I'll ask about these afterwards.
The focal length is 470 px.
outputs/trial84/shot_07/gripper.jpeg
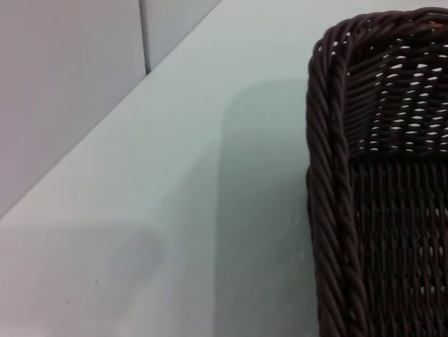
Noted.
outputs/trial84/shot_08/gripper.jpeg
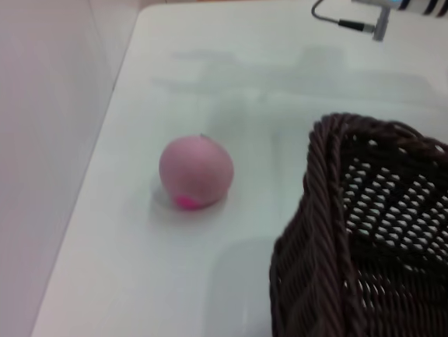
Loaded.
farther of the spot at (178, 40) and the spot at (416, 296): spot at (178, 40)
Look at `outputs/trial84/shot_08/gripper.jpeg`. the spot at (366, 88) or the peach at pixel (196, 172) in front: peach at pixel (196, 172)
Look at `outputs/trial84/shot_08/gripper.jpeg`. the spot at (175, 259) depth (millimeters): 464
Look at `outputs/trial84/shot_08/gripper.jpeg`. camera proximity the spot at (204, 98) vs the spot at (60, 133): spot at (60, 133)
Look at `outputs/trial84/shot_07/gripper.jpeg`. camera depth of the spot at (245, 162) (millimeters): 332
